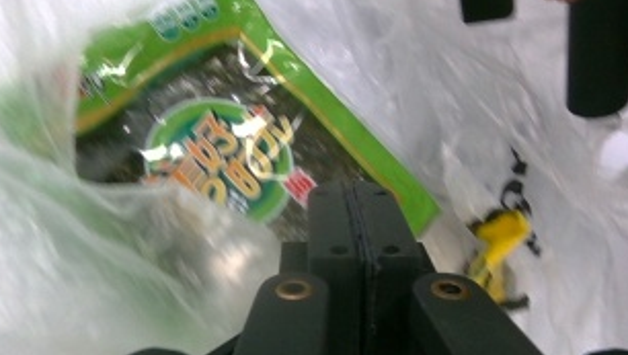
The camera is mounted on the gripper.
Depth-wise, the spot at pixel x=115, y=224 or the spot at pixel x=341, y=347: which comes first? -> the spot at pixel x=341, y=347
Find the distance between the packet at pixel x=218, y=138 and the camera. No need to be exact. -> 158 mm
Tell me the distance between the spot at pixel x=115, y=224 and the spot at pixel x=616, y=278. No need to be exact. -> 244 mm
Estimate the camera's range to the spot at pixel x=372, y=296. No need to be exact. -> 76 mm
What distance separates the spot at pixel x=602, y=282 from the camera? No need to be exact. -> 229 mm
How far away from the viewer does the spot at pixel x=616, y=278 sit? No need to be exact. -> 234 mm
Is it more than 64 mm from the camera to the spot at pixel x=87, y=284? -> yes
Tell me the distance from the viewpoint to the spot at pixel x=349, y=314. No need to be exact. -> 76 mm
